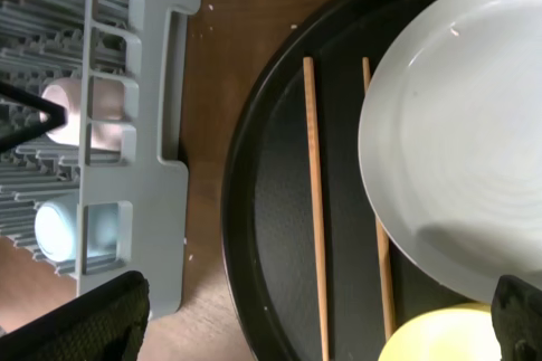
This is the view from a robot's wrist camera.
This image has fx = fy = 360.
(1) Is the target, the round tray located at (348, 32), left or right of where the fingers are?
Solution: right
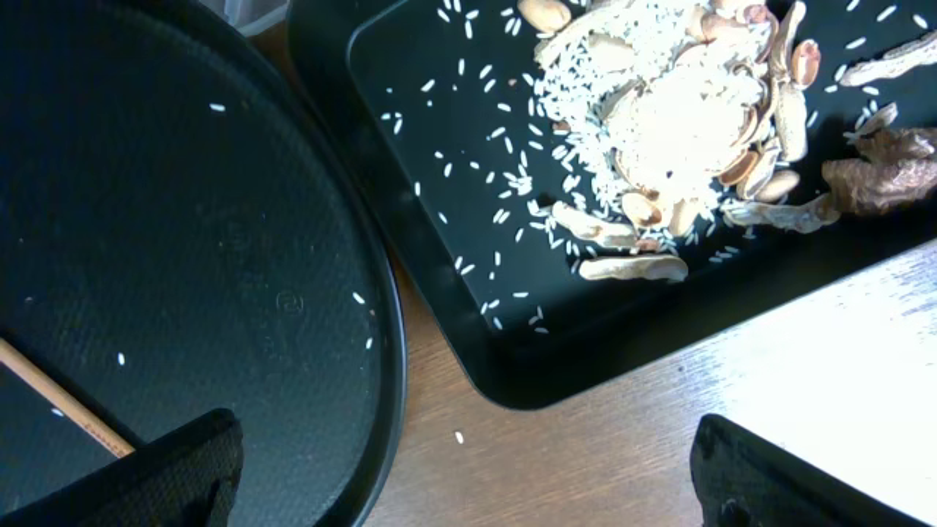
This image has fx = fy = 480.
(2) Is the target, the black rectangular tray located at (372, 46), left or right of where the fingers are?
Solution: left
